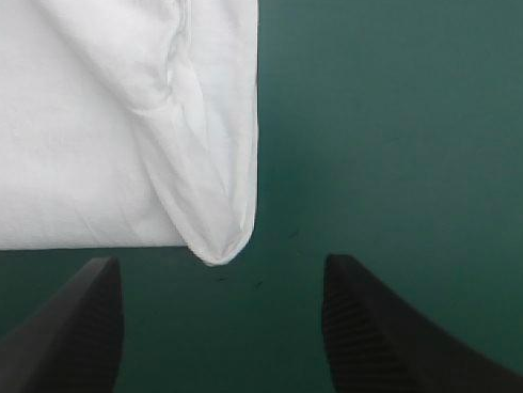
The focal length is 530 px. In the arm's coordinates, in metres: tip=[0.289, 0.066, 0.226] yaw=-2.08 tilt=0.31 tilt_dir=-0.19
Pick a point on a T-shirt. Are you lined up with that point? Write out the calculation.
T-shirt: pixel (211, 230)
Spot straight below the gripper: (240, 201)
Gap right in the picture ≈ -0.015 m
Gap up in the picture ≈ -0.015 m
Picture right, in the arm's axes = (cos(yaw), sin(yaw)) = (cos(-2.08), sin(-2.08)) = (-0.487, -0.873)
Picture up, in the arm's axes = (-sin(yaw), cos(yaw)) = (0.873, -0.487)
Move = gap right × picture right + gap up × picture up = -0.015 × (-0.487, -0.873) + (-0.015) × (0.873, -0.487) = (-0.006, 0.020) m
Target = tip + move = (0.289, 0.066) + (-0.006, 0.020) = (0.283, 0.086) m
Distance to move = √((-0.006)² + 0.020²) = 0.021 m
Lined up (within 0.02 m)? 0.021 ≥ 0.02, so no
